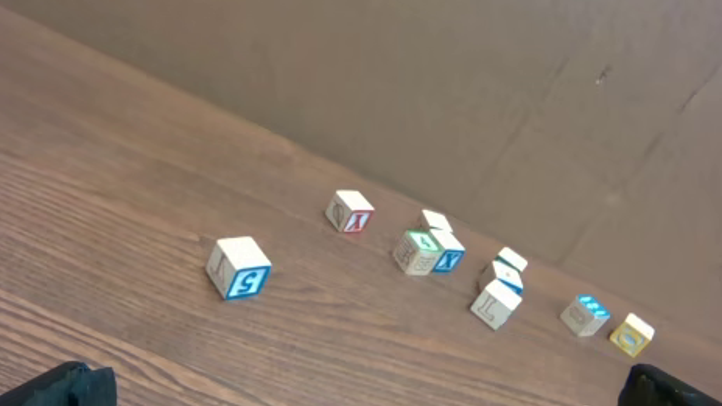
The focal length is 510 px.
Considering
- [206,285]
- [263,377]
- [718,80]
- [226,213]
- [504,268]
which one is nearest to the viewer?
[263,377]

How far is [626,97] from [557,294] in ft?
0.77

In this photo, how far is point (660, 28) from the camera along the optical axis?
538 mm

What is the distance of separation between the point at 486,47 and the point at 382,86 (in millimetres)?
123

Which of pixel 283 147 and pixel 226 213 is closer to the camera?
pixel 226 213

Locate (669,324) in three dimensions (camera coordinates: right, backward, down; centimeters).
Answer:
(41.0, -67.5, 16.2)

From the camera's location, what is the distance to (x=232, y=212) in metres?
0.44

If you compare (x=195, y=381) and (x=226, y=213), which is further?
(x=226, y=213)

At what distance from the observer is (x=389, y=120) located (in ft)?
2.00

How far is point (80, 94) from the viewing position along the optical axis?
1.615 feet

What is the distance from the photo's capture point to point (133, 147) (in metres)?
0.45

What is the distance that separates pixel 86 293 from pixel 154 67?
1.306 feet

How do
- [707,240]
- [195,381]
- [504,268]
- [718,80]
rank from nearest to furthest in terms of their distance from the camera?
[195,381] < [504,268] < [718,80] < [707,240]

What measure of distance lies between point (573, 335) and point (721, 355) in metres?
0.29

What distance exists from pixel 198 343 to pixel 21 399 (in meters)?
0.24

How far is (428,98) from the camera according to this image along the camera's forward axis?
595mm

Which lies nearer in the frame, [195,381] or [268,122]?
[195,381]

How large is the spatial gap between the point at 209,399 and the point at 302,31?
1.404 ft

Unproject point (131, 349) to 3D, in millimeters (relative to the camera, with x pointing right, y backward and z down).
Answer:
(-130, -280, 83)

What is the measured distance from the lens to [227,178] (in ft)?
1.59

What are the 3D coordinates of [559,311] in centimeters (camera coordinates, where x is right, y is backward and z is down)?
(21.7, -55.8, 12.0)

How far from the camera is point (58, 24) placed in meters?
0.61

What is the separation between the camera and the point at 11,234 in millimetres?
309
